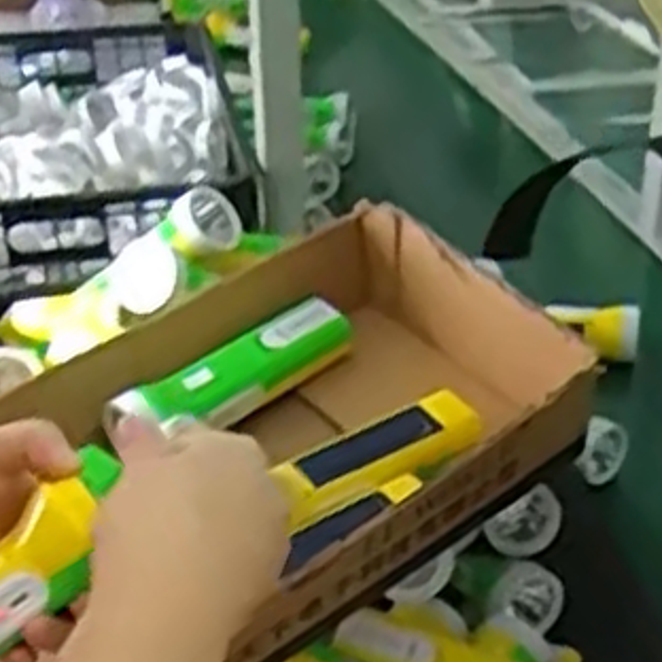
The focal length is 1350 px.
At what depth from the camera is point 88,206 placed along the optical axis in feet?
4.51

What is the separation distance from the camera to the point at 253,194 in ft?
4.70

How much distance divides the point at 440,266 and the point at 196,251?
270mm

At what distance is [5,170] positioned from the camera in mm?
1479

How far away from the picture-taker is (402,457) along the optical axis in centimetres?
78.4

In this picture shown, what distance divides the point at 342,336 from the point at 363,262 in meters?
0.06

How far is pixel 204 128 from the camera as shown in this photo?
156.3cm

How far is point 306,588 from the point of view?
67.7 cm

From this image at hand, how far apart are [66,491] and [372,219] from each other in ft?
1.34

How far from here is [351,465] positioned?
0.78 metres

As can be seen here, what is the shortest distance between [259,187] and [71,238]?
0.20 m

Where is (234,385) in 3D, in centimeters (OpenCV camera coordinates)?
(-6.0, 3.5, 85.1)

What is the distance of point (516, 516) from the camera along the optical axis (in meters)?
0.92

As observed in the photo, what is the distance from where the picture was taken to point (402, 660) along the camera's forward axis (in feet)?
2.51

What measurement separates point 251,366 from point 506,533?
0.21 meters

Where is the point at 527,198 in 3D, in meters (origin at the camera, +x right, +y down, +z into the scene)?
(0.092, -0.061, 0.642)

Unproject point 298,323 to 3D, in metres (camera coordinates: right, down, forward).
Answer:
(-0.021, -0.004, 0.891)
